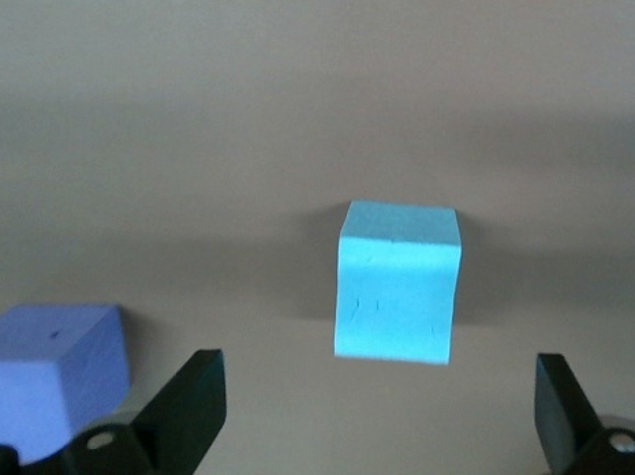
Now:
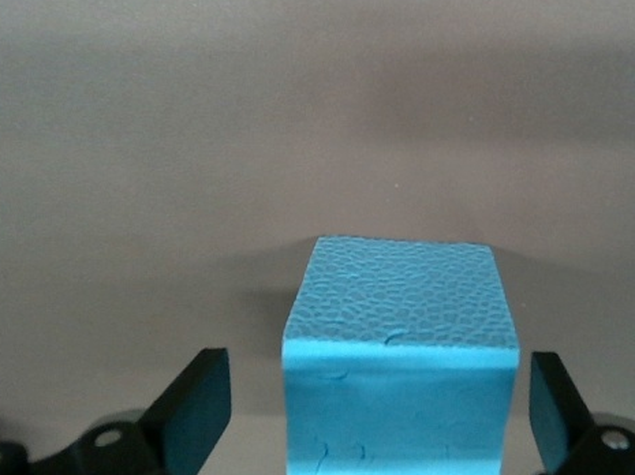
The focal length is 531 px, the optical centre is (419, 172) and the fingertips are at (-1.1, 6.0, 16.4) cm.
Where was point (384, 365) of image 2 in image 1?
[391, 253]
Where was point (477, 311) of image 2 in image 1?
[441, 233]
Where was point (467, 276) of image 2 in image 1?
[438, 220]
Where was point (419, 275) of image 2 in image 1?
[411, 218]
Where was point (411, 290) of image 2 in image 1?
[406, 223]
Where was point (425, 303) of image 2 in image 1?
[413, 229]
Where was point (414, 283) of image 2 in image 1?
[408, 221]
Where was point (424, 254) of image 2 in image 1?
[414, 210]
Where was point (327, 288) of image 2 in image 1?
[360, 220]
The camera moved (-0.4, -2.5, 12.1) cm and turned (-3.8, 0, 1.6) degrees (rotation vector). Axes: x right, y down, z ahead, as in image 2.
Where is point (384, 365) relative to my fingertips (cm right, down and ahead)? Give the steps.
In image 1: (391, 253)
Lens distortion: small
With the camera's turn undone = (391, 253) rotated by (3.8, 0, -1.6) degrees = (393, 218)
Shift in y = 218 - 365 = -147 px
Pixels from centre = 218 - 172 = 46 px
Depth = (focal length × move down - pixels from centre × move ahead) / shift = (531 × (-2.5) - 46 × 12.1) / (-147) = (-1327.5 - 556.6) / (-147) = -1884.1 / (-147) = 12.8 cm
Right of the camera = (x - centre x) × depth / focal length = (384 - 419) × 12.8 / 531 = -0.8 cm
Down from the camera = (y - centre y) × depth / focal length = (365 - 172) × 12.8 / 531 = 4.7 cm
From the fingertips = (right, down, depth) - fingertips = (-0.8, 4.7, 12.8) - (-1.1, 6.0, 16.4) = (0.3, -1.3, -3.6) cm
Between the fingers? maybe
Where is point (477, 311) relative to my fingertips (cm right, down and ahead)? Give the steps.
In image 1: (441, 233)
Lens distortion: small
With the camera's turn undone = (441, 233) rotated by (3.8, 0, -1.6) degrees = (442, 197)
Shift in y = 197 - 311 = -114 px
Pixels from centre = 197 - 172 = 25 px
Depth = (focal length × move down - pixels from centre × move ahead) / shift = (531 × (-2.5) - 25 × 12.1) / (-114) = (-1327.5 - 302.5) / (-114) = -1630 / (-114) = 14.3 cm
Right of the camera = (x - centre x) × depth / focal length = (477 - 419) × 14.3 / 531 = 1.6 cm
Down from the camera = (y - centre y) × depth / focal length = (311 - 172) × 14.3 / 531 = 3.7 cm
From the fingertips = (right, down, depth) - fingertips = (1.6, 3.7, 14.3) - (-1.1, 6.0, 16.4) = (2.7, -2.3, -2.1) cm
Between the fingers? no
